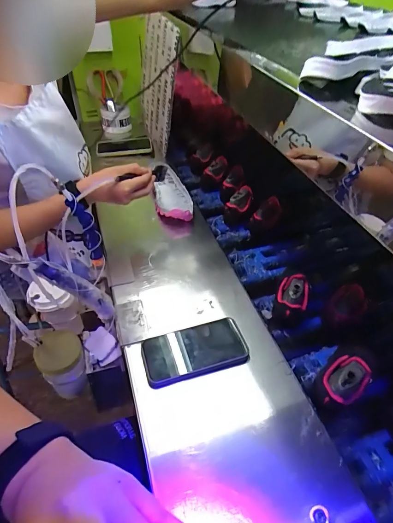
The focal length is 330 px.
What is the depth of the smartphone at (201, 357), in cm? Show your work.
Edges: (143, 366), (243, 337)
True size parallel to the image plane ≈ 16.3 cm
Size in the image = sqrt((243 - 143)^2 + (366 - 337)^2) = 104 px
Distance from the camera = focal length * true size / size in the image = 330 * 16.3 / 104 = 51.7 cm
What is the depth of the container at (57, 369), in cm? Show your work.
Edges: (63, 330), (63, 398)
True size parallel to the image plane ≈ 12.1 cm
Size in the image = 398 - 330 = 68 px
Distance from the camera = focal length * true size / size in the image = 330 * 12.1 / 68 = 58.7 cm
